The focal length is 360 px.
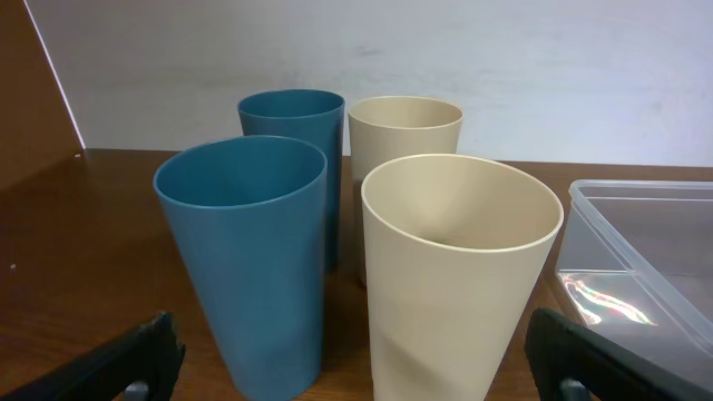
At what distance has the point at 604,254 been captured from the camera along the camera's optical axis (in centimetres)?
26.9

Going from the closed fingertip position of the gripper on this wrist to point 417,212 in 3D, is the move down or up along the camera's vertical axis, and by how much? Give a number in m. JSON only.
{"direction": "up", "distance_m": 0.027}

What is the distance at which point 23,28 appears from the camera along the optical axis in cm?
55.3

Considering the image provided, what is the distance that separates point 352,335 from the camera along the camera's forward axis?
301 mm

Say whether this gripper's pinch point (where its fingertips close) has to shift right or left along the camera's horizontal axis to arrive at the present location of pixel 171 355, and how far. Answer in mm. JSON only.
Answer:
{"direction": "left", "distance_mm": 46}

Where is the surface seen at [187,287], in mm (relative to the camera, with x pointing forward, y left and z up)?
(350, 165, -84)

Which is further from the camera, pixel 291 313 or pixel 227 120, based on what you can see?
pixel 227 120

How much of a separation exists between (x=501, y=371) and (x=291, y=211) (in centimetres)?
21.2

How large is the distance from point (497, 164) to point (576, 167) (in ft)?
1.59

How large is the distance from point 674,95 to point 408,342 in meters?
0.63

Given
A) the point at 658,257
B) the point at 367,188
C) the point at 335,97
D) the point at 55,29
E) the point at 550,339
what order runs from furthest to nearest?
the point at 55,29, the point at 658,257, the point at 335,97, the point at 367,188, the point at 550,339

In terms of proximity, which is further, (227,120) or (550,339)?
(227,120)

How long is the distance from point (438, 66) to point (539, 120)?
7.43 inches

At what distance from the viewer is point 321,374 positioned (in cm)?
27.1

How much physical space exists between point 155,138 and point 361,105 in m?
0.51

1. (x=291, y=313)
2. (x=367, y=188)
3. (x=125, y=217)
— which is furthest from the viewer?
(x=125, y=217)

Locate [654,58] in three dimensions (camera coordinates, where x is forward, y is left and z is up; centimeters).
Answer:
(52.0, -43.1, 20.8)

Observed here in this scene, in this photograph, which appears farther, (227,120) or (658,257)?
(227,120)

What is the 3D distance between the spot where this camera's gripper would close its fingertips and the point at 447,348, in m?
0.08

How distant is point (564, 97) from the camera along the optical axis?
0.56 metres

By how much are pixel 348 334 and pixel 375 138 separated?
0.16 meters

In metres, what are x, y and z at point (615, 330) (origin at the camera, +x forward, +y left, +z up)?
(0.271, -0.195, -0.098)

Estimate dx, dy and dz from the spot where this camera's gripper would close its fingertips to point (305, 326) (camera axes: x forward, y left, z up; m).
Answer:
(0.131, 0.032, -0.045)

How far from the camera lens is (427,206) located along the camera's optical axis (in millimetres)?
220

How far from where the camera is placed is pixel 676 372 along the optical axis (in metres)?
0.21

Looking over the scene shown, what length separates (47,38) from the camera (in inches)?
22.79

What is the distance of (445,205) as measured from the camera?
22.0 cm
